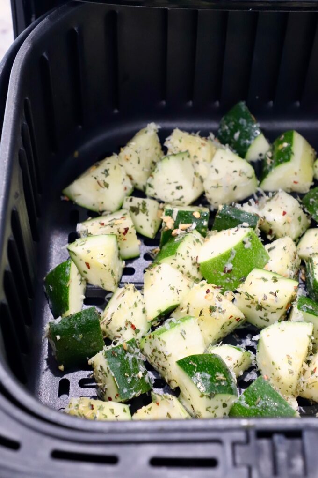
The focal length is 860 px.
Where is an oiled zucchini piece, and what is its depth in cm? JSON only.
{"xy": [261, 402], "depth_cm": 42.6}
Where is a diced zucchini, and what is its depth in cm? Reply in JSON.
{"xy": [172, 346], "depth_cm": 44.7}
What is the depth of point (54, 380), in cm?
46.3
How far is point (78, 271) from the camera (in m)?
0.49
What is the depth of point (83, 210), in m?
0.54
